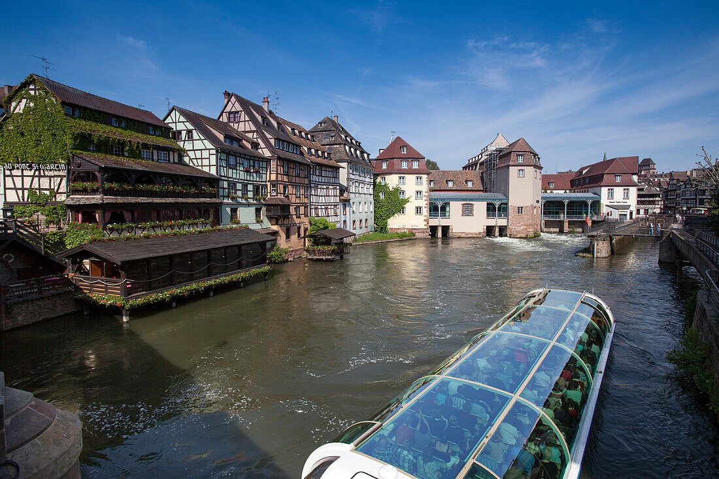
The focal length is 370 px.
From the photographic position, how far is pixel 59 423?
3.93 meters

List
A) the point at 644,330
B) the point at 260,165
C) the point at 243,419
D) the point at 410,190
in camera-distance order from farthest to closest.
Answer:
the point at 410,190
the point at 260,165
the point at 644,330
the point at 243,419

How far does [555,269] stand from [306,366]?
2391cm

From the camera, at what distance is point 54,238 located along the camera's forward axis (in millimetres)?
18078

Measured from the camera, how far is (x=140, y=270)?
1911 cm

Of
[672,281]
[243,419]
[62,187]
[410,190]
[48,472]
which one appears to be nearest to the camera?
[48,472]

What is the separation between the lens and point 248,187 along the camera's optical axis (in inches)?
1163

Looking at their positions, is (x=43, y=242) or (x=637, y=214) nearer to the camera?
(x=43, y=242)

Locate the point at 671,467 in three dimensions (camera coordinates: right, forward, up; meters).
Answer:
(6.60, 7.81, -4.82)

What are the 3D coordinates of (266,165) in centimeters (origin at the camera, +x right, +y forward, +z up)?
(-799, 3172, 640)

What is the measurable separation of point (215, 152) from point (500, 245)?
33087mm

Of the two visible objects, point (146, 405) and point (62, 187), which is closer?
point (146, 405)

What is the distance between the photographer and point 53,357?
13.3 metres

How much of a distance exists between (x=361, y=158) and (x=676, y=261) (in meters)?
37.1

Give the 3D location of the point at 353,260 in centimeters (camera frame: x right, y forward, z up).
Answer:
(-57, 3416, -193)

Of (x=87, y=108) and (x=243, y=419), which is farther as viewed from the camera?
(x=87, y=108)

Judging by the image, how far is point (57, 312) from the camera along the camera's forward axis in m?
17.0

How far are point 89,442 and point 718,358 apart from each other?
15.5 m

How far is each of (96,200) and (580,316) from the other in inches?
808

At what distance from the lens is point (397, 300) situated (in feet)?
68.0

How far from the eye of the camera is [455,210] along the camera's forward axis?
54.2 meters

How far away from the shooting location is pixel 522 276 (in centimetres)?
2677

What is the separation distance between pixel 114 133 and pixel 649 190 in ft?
258
